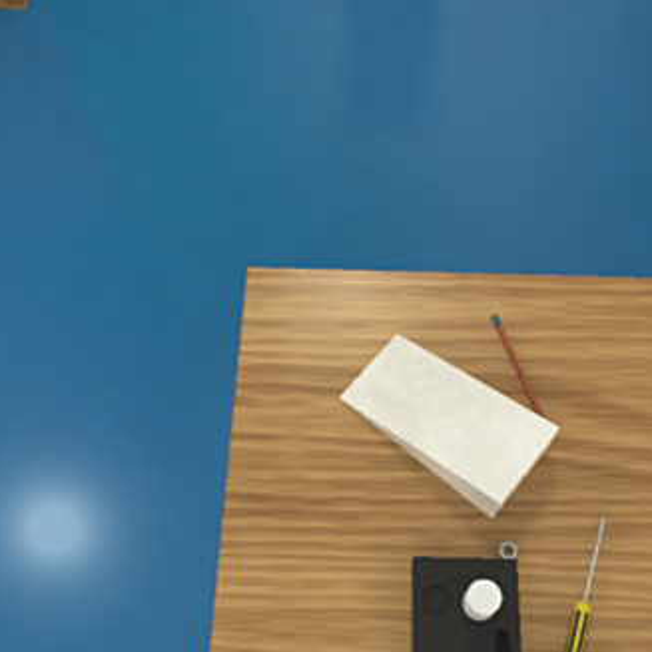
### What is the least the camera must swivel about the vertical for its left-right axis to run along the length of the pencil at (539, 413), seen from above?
71 degrees

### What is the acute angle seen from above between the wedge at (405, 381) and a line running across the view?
41 degrees

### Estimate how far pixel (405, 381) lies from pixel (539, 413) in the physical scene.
0.142m

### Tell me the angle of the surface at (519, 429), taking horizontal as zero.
17 degrees

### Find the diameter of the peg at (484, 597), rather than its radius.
0.030m

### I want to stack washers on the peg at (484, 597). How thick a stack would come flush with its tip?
0.039m

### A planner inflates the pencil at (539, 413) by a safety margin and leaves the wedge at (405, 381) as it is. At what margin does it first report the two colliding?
0.012m

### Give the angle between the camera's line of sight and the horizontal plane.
65 degrees

